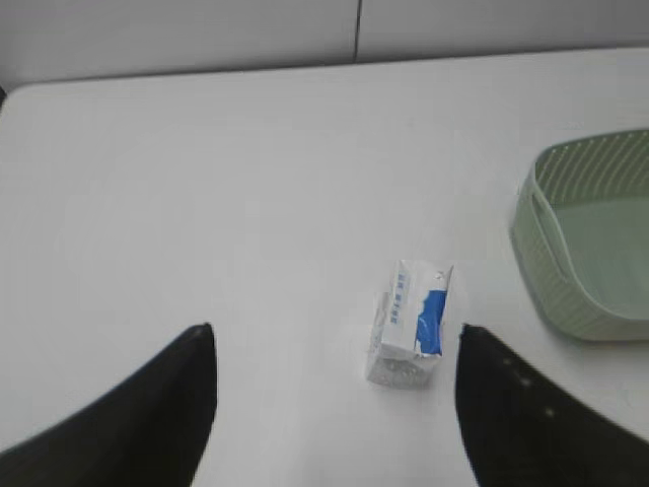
Q: Looking at this photo, what's the depth of the basket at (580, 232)? (in cm)
A: 46.1
Q: Work out how far left or right the basket is from the claw. (in cm) Use signs: + is right.
A: +22.8
